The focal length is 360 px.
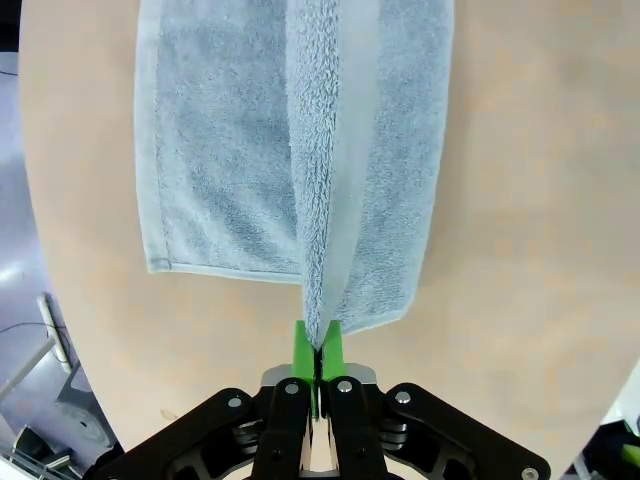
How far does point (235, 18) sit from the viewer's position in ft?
0.60

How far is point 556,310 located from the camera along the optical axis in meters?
0.24

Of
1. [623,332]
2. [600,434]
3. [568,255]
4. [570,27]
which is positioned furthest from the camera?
[600,434]

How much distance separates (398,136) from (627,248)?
214mm

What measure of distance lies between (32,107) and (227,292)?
22.6cm

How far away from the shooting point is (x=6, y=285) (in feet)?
4.82

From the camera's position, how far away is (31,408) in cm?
190.1

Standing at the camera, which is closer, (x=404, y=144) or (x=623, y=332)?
(x=404, y=144)

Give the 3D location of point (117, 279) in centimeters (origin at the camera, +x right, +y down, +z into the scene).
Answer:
(-16.5, 2.7, 26.6)

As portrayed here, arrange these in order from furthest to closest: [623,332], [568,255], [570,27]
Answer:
1. [623,332]
2. [568,255]
3. [570,27]

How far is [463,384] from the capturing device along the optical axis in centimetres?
27.7

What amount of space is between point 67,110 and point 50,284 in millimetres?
1662

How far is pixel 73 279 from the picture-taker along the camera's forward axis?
272 mm

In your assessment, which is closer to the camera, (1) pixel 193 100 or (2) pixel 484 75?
(2) pixel 484 75

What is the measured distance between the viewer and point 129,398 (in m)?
0.33

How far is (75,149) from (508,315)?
0.35 m

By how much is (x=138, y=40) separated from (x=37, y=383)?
2538 mm

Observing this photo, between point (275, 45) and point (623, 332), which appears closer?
point (275, 45)

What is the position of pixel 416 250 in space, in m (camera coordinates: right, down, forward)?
(0.060, 0.003, 0.216)

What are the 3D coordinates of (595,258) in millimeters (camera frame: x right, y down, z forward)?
(213, 10, 222)

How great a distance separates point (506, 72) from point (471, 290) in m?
0.15

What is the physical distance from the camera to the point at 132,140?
0.22 metres

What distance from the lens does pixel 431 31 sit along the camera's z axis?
0.569 ft
